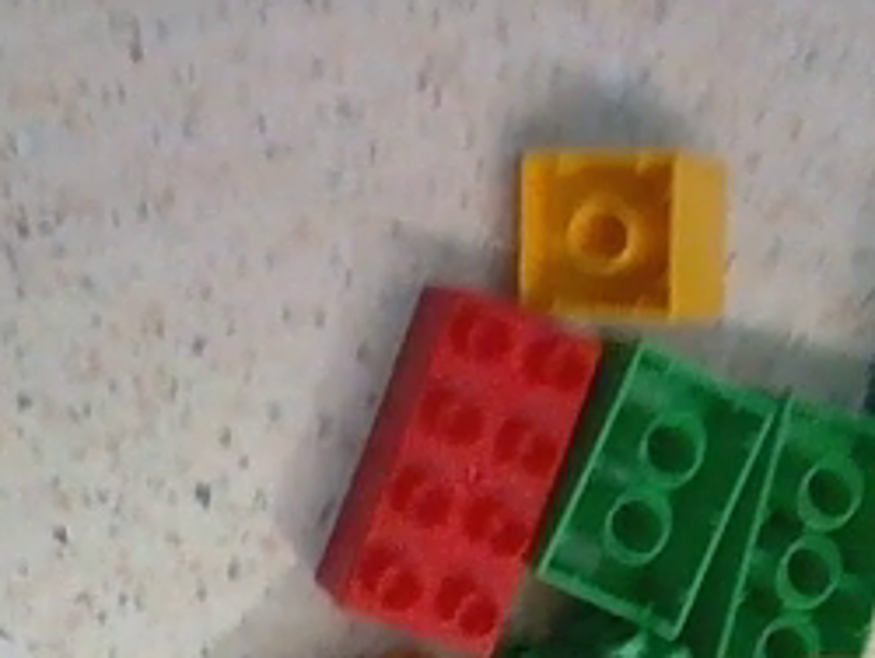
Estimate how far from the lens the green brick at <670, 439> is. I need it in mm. about 265 millimetres
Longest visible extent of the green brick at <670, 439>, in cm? about 4.8 centimetres
